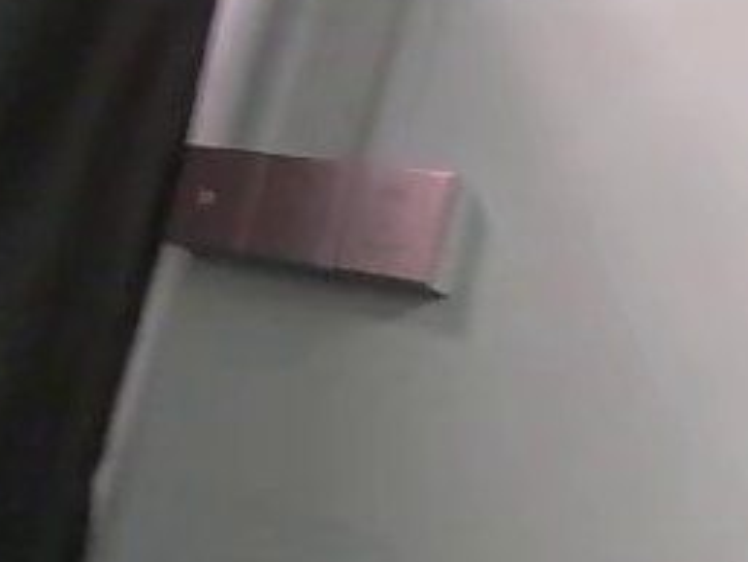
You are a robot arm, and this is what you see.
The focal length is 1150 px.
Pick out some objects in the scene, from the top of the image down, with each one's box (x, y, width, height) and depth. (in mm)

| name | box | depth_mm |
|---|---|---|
| brown rectangular block | [166, 146, 96, 110] | 929 |
| brown rectangular block | [242, 154, 107, 117] | 886 |
| brown rectangular block | [338, 166, 122, 128] | 836 |

